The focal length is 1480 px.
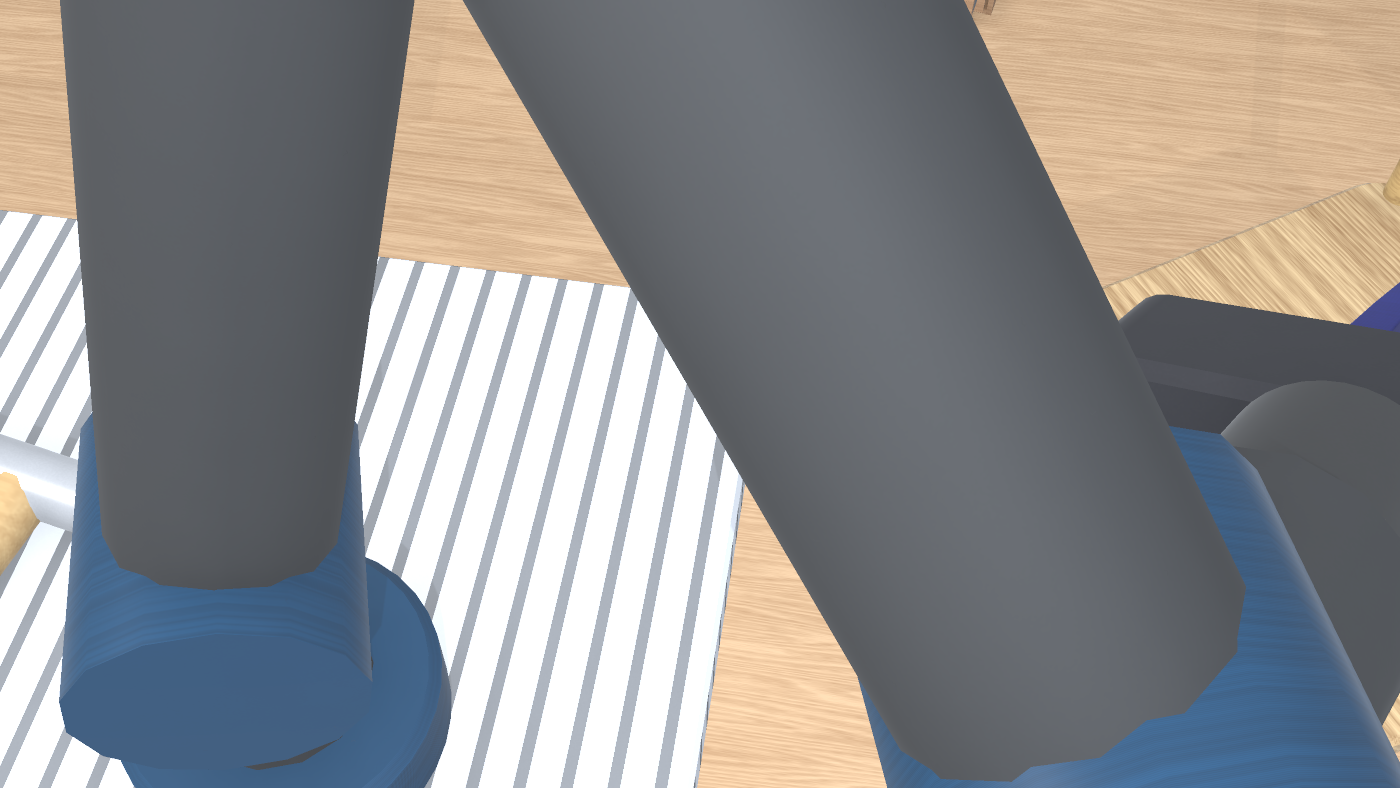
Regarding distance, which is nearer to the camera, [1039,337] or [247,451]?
[1039,337]

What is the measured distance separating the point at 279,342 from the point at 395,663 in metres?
0.216

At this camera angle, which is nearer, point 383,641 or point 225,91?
point 225,91

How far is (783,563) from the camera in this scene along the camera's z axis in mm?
1638

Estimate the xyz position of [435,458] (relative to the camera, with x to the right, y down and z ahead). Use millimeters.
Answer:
(-108, 26, 605)

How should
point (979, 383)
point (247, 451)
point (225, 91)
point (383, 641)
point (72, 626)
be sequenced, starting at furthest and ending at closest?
point (383, 641)
point (72, 626)
point (247, 451)
point (225, 91)
point (979, 383)

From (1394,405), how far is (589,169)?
21.1 centimetres

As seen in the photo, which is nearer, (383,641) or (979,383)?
(979,383)

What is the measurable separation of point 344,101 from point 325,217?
3.0 cm

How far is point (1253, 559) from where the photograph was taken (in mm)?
248

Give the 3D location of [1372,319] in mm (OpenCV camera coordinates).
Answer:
(189, -21, 415)

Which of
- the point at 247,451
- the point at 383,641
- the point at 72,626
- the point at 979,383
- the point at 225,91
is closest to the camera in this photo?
the point at 979,383

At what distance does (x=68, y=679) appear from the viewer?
0.399 meters

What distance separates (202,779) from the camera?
1.595ft

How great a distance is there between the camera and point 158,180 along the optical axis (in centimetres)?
28.3

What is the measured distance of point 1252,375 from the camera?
1.180 ft

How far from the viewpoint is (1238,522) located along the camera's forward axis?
0.829ft

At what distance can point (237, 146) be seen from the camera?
0.275 meters

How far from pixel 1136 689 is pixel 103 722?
305 millimetres

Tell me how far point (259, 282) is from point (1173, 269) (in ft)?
3.637

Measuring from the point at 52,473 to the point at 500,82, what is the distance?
1.604 metres

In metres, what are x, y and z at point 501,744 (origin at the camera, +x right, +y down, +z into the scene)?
(-0.071, 0.126, 0.532)

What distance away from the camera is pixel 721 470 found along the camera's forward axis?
603 mm
